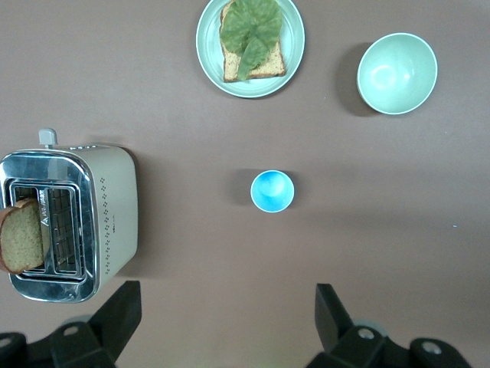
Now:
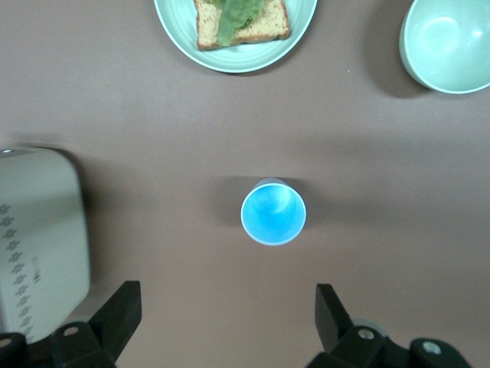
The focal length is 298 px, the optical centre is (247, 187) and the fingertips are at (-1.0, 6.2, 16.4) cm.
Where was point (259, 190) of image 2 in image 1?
[263, 174]
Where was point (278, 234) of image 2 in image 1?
[275, 205]
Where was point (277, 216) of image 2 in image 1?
[275, 193]
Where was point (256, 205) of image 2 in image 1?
[261, 185]
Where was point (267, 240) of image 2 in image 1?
[268, 209]
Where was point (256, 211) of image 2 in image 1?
[260, 189]
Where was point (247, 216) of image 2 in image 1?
[254, 192]
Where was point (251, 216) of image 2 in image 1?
[257, 192]
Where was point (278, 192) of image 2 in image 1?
[275, 176]
